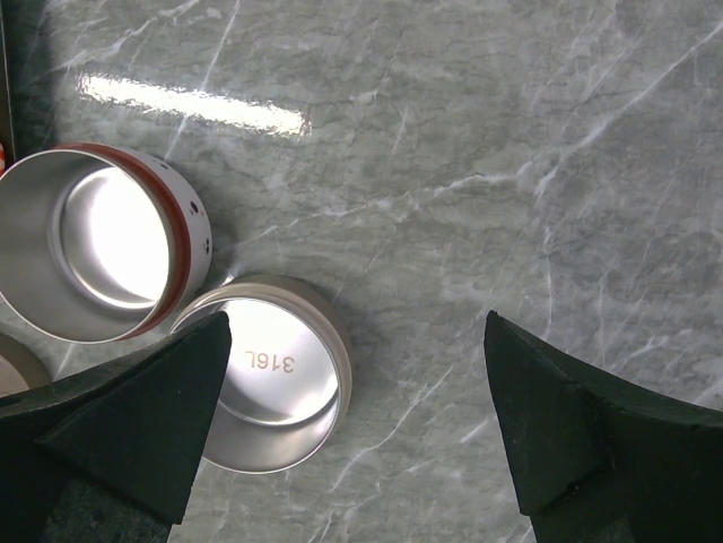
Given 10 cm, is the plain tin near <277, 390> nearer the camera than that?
no
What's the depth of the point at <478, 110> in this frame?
27.0 cm
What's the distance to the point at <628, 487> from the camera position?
6.5 cm
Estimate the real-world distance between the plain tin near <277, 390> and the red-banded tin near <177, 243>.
12.2 cm
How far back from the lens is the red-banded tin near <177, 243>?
24.8 cm
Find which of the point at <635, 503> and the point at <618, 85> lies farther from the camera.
the point at <618, 85>
